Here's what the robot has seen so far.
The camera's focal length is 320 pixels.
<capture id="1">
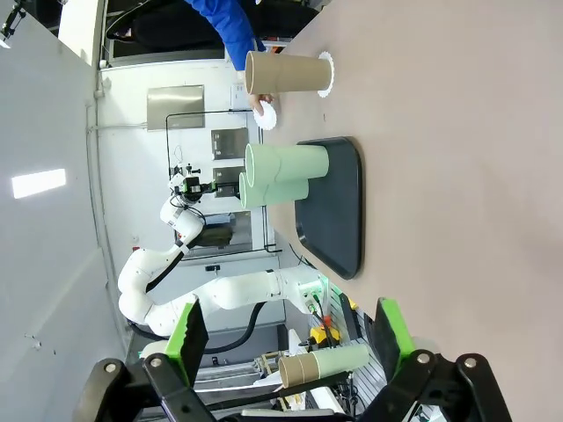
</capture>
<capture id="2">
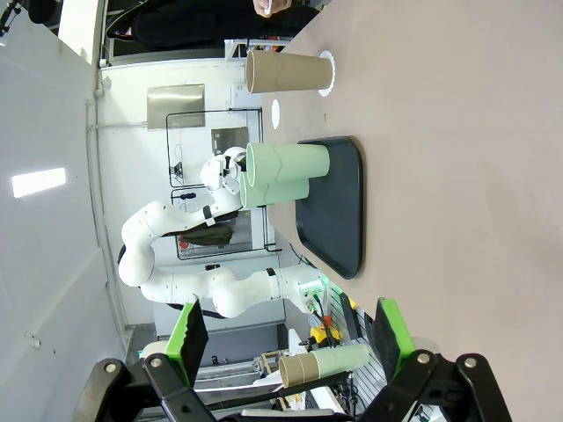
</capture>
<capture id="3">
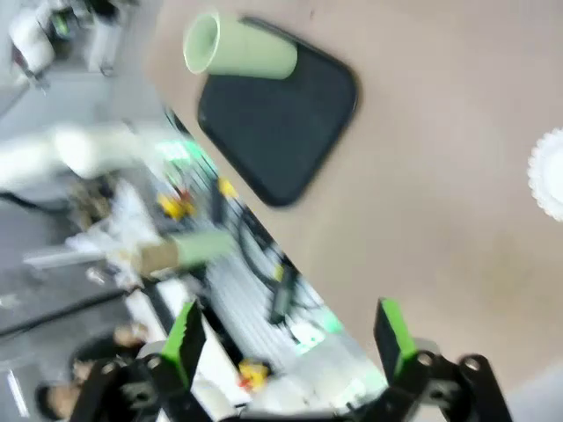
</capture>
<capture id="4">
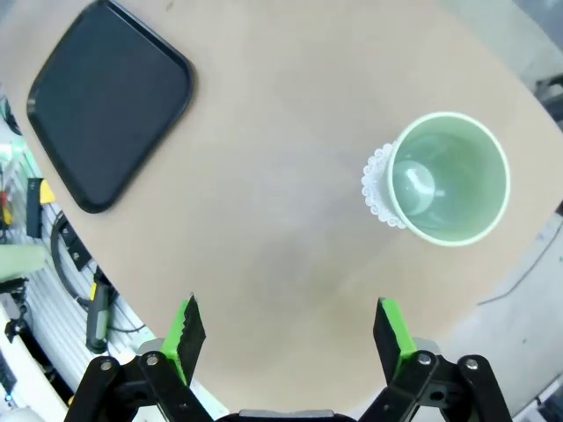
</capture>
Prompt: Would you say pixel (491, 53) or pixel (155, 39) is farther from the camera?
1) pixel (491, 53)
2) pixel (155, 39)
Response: 2) pixel (155, 39)

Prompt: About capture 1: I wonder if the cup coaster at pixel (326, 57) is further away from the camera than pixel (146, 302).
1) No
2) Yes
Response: 1) No

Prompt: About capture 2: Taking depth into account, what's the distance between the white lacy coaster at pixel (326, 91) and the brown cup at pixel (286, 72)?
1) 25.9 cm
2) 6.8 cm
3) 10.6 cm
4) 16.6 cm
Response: 3) 10.6 cm

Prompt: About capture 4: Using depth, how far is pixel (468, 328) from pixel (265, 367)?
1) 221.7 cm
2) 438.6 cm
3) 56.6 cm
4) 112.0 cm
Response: 4) 112.0 cm

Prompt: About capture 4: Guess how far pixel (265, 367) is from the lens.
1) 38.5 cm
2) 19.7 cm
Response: 1) 38.5 cm

